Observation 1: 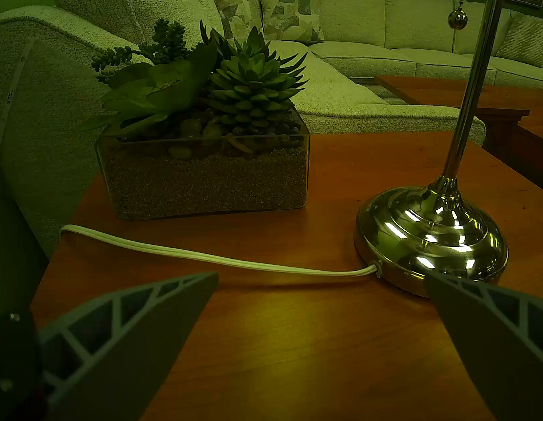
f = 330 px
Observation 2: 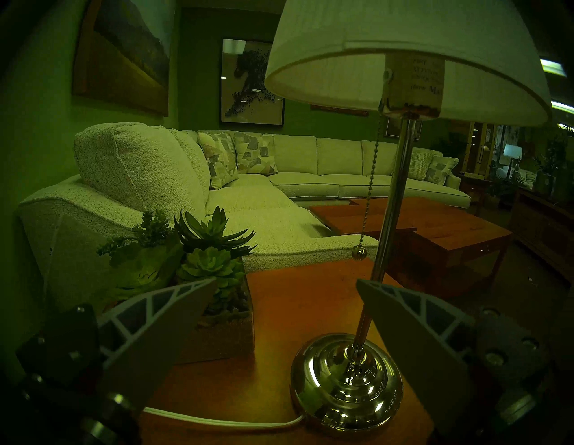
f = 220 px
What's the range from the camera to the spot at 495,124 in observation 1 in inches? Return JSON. {"result_in": 30.7}
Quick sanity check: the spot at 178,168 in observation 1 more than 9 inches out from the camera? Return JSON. {"result": true}
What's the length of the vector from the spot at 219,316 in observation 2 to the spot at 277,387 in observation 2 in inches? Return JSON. {"result_in": 4.7}
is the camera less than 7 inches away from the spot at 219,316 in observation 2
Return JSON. {"result": false}
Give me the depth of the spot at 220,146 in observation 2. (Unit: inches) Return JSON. {"result_in": 65.2}
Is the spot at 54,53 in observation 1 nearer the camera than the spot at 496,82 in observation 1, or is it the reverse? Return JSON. {"result": "spot at 54,53 in observation 1"}
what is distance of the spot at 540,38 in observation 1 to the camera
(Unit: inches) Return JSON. {"result_in": 80.0}
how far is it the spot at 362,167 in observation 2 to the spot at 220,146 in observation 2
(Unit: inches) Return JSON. {"result_in": 68.9}
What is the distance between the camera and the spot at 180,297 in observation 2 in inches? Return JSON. {"result_in": 3.2}
